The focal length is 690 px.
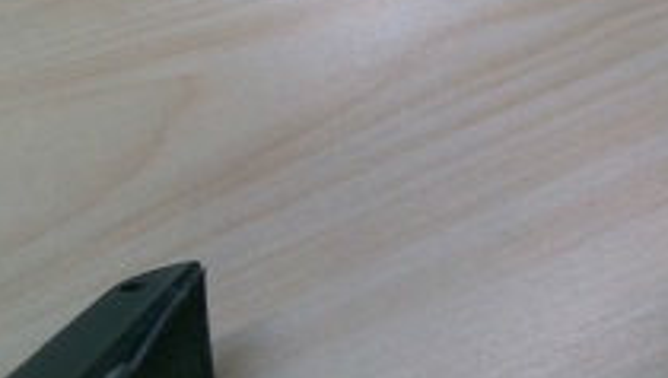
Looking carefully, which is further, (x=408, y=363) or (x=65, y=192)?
(x=65, y=192)

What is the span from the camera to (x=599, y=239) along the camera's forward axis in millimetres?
112

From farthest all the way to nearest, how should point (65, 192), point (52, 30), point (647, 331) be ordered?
point (52, 30) → point (65, 192) → point (647, 331)

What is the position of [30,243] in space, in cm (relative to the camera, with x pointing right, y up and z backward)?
(-5.1, -1.0, -12.3)

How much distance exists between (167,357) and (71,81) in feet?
0.27

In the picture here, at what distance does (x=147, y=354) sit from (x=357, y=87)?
0.250 feet

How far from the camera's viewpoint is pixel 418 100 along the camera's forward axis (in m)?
0.13

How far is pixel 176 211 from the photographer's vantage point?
124 millimetres

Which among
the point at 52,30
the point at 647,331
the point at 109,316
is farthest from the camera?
the point at 52,30

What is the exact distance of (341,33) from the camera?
0.14 m

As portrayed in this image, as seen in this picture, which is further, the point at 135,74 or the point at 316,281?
the point at 135,74

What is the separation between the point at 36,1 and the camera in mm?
157

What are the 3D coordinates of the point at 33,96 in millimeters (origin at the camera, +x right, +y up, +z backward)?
(-57, 17, -142)

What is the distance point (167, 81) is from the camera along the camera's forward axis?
141 mm

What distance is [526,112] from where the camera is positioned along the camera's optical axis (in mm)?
129

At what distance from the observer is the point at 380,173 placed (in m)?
0.12

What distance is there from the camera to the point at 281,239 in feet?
0.39

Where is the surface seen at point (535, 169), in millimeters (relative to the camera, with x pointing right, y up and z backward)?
(36, 3, -122)

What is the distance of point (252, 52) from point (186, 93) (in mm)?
16

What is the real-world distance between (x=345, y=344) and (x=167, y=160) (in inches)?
1.94

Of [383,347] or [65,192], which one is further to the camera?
[65,192]

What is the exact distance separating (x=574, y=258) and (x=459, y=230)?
0.02 m

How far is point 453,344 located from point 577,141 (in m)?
0.05
